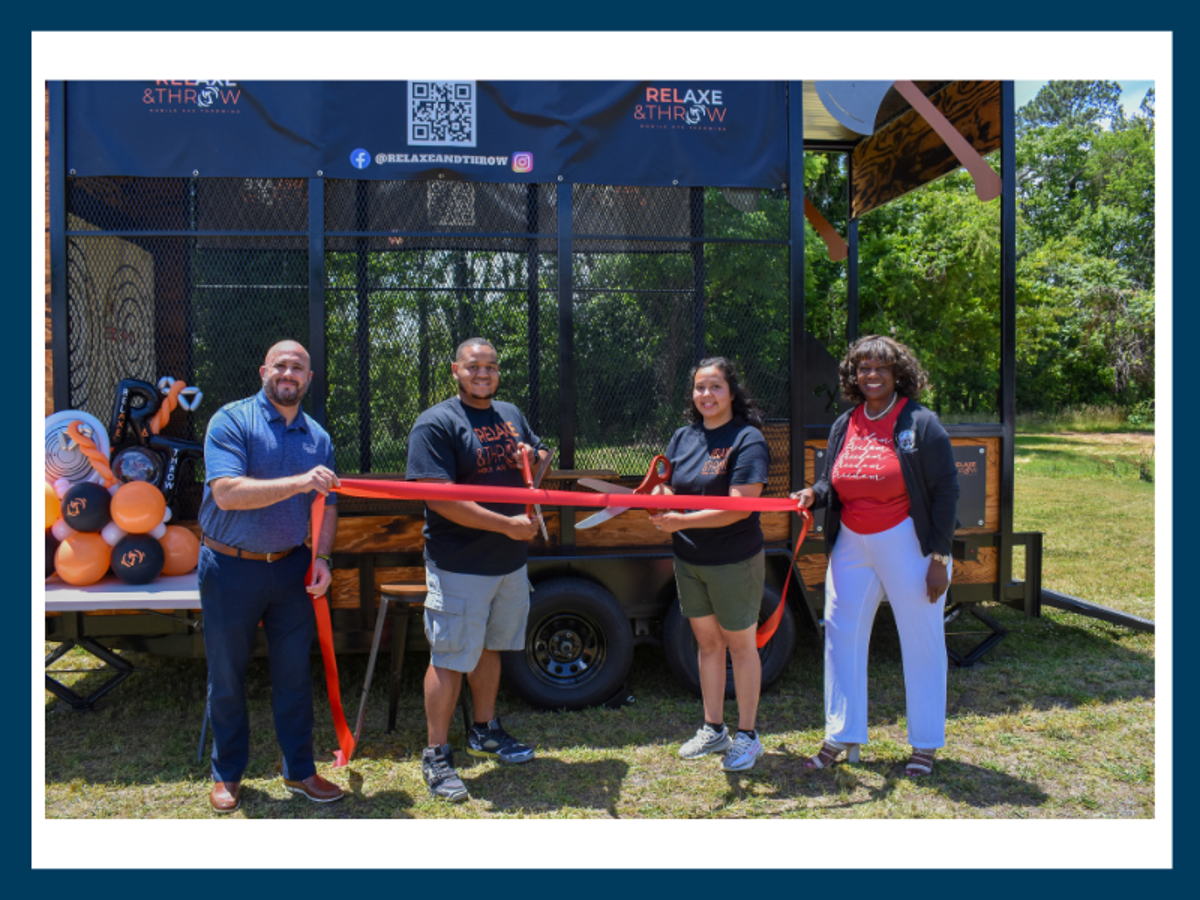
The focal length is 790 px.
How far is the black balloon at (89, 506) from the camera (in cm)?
393.2
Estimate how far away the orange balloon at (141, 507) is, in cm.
396.9
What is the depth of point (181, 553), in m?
4.19
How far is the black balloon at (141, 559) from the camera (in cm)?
398.6
